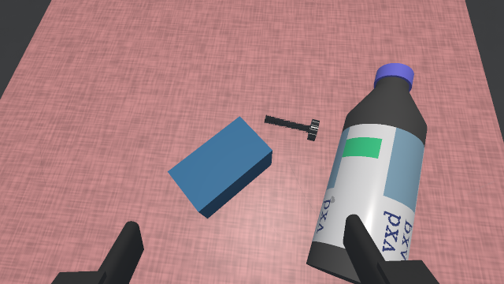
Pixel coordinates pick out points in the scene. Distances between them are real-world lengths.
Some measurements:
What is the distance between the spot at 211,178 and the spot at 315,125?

101 millimetres

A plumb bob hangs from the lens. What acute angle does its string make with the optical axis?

23°

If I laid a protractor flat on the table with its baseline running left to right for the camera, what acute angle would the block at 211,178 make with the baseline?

41°

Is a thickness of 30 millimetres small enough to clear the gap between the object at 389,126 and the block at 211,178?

yes

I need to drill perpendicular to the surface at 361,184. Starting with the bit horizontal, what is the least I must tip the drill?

64°

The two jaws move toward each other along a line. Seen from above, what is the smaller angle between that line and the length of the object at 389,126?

68°

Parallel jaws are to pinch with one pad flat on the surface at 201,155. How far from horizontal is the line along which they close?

90°

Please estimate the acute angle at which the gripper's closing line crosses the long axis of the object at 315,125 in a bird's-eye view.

18°

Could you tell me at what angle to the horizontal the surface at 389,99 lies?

31°

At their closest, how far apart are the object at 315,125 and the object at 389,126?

20 millimetres

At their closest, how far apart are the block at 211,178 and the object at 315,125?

20 millimetres

